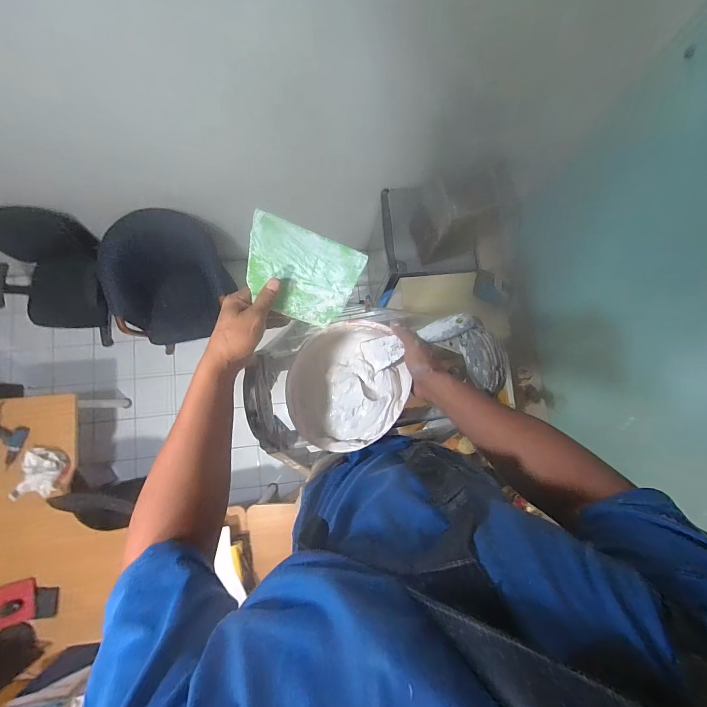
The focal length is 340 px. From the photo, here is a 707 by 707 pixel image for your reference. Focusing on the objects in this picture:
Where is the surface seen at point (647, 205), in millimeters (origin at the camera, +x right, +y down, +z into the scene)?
(1012, -508, 1166)

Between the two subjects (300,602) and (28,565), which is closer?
(300,602)

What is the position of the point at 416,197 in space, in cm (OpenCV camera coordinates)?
(31.6, -78.7, 171.1)

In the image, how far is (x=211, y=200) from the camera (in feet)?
8.247

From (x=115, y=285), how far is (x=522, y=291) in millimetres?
2385

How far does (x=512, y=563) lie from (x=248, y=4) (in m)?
2.443

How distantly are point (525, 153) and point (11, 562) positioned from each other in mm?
3108

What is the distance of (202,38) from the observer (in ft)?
5.851

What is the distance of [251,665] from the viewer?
0.673 ft

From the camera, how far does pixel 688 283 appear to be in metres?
1.128

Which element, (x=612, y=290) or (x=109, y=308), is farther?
(x=109, y=308)

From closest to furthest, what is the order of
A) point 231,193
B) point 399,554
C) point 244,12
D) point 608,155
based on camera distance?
point 399,554 → point 608,155 → point 244,12 → point 231,193

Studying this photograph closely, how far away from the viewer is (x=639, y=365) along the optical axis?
1461 mm

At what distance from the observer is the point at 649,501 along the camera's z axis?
30.0cm

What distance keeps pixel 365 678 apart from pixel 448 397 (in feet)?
1.156

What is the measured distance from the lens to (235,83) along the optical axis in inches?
74.74

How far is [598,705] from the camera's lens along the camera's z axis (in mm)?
150

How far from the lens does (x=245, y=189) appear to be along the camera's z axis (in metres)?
2.410

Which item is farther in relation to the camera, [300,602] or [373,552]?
[373,552]

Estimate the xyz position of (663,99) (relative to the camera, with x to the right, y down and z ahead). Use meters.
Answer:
(0.923, -0.757, 1.009)

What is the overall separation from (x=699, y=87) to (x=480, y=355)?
1.117 m

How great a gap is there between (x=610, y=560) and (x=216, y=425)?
15.29 inches

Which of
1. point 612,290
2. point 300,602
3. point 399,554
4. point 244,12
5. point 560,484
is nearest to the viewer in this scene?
point 300,602
